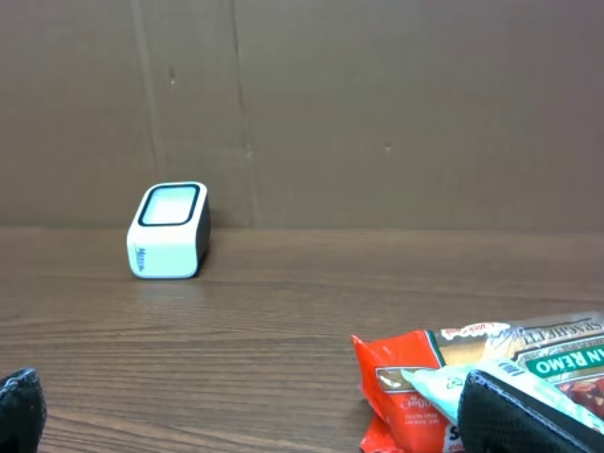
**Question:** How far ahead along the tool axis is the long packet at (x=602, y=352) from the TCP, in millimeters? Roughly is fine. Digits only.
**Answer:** 160

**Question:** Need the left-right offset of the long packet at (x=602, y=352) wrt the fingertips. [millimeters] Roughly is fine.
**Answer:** right by 238

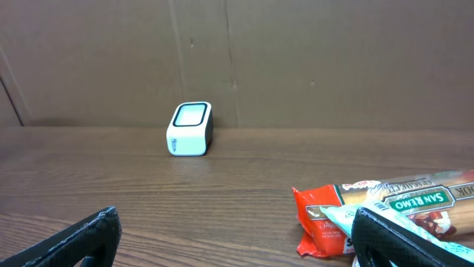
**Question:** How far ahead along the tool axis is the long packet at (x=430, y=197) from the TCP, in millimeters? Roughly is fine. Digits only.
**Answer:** 160

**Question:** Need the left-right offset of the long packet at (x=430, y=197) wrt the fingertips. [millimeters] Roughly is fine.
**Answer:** right by 236

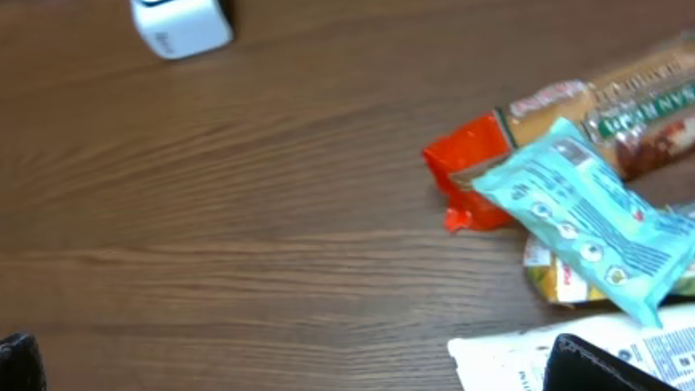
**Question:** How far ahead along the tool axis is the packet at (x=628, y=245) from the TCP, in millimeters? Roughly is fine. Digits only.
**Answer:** 189

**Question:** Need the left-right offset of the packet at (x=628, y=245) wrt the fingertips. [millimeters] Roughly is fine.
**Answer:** right by 198

